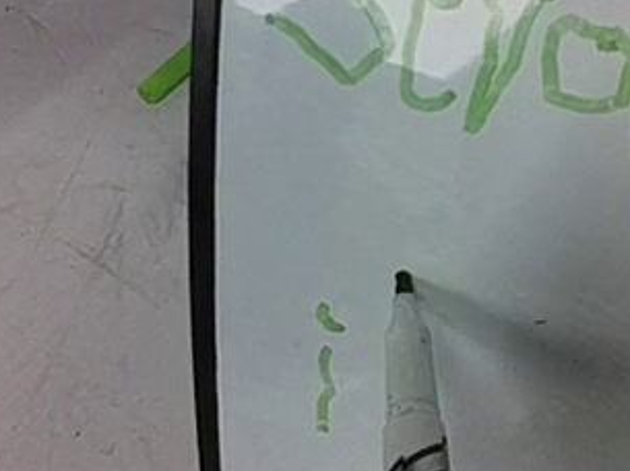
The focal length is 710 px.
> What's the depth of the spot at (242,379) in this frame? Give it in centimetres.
I'd say 16.3 centimetres.
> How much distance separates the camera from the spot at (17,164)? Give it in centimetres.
About 33.0 centimetres.
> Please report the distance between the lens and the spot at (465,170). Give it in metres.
Maybe 0.126 metres.
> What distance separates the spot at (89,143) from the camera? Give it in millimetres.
330 millimetres or so.
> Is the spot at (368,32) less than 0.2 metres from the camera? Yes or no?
Yes
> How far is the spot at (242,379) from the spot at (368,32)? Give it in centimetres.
Roughly 8.5 centimetres in a straight line.
